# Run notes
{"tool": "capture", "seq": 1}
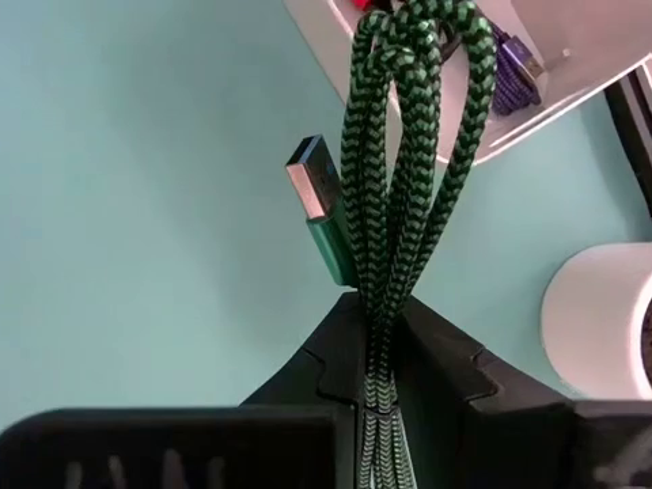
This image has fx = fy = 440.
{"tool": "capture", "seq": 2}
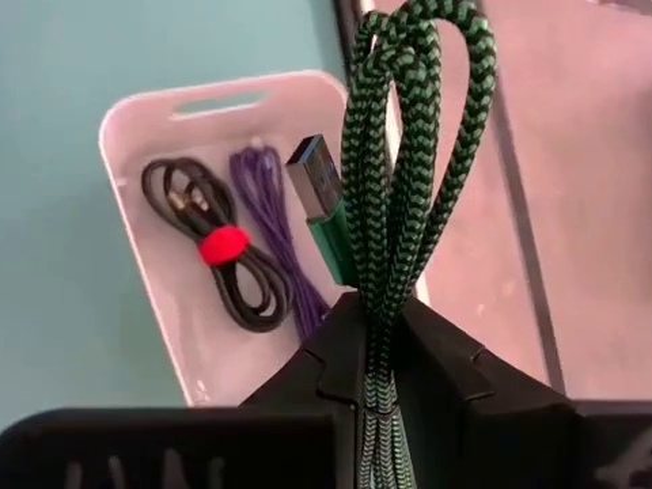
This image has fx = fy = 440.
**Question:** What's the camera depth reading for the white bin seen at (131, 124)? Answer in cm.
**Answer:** 24.2 cm

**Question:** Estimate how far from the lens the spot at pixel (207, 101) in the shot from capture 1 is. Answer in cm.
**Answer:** 25.5 cm

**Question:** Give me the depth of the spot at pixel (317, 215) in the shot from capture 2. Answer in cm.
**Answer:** 10.2 cm

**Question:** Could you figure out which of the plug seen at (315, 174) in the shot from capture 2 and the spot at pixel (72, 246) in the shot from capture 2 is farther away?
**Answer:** The spot at pixel (72, 246) in the shot from capture 2

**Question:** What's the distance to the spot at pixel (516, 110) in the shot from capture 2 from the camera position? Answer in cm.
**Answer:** 149.6 cm

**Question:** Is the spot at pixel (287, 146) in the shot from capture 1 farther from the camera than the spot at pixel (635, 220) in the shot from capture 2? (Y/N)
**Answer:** N

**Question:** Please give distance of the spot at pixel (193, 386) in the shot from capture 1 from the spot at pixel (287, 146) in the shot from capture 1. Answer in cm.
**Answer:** 15.0 cm

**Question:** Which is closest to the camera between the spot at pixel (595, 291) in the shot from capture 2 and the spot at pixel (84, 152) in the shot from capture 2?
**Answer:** The spot at pixel (84, 152) in the shot from capture 2

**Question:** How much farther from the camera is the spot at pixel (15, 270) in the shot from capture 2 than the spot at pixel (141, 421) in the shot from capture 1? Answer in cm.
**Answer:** 22.2 cm

